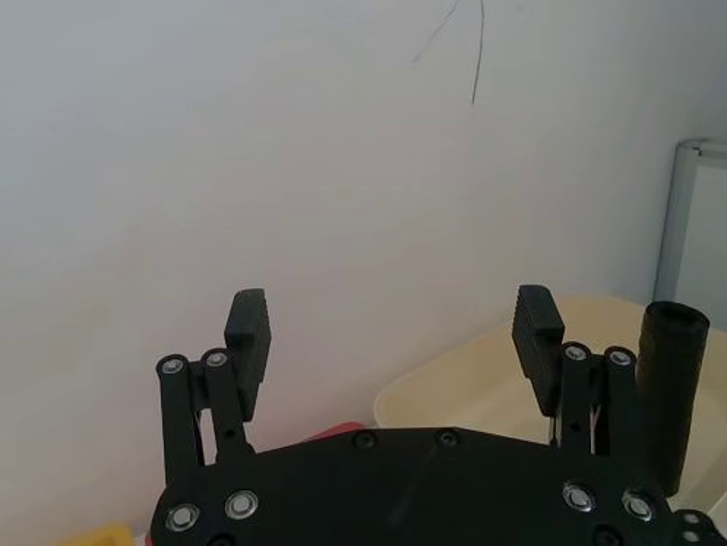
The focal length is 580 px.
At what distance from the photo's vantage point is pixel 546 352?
0.16m

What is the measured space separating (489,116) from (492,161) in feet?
0.16

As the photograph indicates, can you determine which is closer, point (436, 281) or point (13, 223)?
point (13, 223)

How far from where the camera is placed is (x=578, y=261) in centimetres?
76.0

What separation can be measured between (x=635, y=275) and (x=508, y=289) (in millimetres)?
307

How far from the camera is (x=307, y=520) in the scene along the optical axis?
105 millimetres

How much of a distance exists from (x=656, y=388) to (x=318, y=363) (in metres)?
0.29

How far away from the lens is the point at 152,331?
41.6cm

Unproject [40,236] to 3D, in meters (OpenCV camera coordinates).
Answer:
(-0.198, -0.023, 0.353)

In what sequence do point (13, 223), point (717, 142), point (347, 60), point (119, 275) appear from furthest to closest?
1. point (717, 142)
2. point (347, 60)
3. point (119, 275)
4. point (13, 223)

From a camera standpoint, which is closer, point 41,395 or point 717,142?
point 41,395

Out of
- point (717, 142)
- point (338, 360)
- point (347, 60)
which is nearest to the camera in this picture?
point (347, 60)

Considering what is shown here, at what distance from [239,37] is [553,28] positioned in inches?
14.11

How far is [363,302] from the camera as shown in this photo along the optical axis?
0.55 m

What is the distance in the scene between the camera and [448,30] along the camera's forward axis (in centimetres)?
51.0

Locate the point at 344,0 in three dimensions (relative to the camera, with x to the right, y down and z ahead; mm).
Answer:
(-15, -210, 438)

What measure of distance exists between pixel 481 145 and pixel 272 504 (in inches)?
20.73

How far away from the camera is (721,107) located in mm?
862

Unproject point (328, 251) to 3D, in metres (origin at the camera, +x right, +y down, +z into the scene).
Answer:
(-0.030, -0.019, 0.505)

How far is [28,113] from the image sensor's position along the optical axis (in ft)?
1.09

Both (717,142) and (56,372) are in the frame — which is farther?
(717,142)

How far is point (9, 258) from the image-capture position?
1.132 feet

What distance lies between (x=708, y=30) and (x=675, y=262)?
0.34 metres
